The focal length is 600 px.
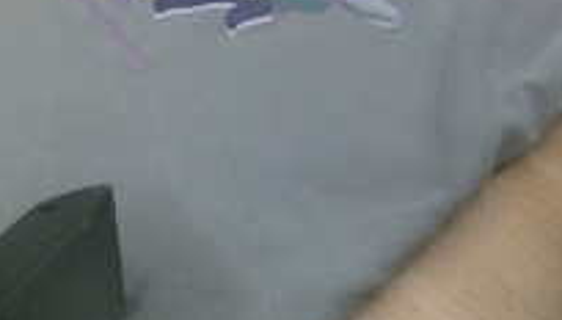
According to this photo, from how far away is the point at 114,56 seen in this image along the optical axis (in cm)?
13.0

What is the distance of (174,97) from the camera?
12.3 cm

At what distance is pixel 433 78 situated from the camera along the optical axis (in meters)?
0.120

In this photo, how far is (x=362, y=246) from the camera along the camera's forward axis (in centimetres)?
10.3

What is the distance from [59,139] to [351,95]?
5.8 centimetres

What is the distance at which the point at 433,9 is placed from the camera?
12.9 cm

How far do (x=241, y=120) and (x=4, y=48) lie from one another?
0.056 metres

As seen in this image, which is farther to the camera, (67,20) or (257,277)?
(67,20)

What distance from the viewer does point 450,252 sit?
104 mm

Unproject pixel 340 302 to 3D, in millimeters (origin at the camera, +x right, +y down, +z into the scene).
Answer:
(10, 24, 99)

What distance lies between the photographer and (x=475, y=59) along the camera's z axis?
119 mm

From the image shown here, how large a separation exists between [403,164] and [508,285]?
0.093 ft

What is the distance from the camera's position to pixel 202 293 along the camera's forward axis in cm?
10.3

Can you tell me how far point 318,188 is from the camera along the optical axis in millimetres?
110

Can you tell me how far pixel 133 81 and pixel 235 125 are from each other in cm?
2.5

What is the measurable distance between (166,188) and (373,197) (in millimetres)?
38

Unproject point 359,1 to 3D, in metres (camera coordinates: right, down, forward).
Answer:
(0.017, -0.035, 0.132)

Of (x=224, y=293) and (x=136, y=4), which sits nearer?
(x=224, y=293)

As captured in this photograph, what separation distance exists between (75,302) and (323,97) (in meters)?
0.063

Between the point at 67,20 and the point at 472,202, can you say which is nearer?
the point at 472,202

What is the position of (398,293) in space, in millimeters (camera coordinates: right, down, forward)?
(20, 23, 101)
